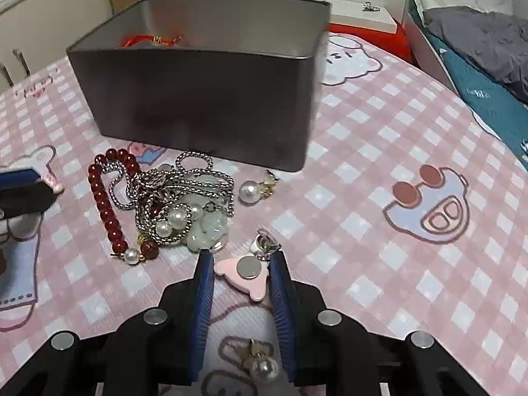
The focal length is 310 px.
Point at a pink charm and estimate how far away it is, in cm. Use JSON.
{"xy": [245, 273], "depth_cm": 12.5}
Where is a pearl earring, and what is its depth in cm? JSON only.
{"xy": [250, 192], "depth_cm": 14.9}
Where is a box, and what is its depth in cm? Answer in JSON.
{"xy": [234, 91], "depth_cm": 13.6}
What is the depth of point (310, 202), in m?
0.151
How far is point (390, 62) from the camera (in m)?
0.232
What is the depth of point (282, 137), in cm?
14.8
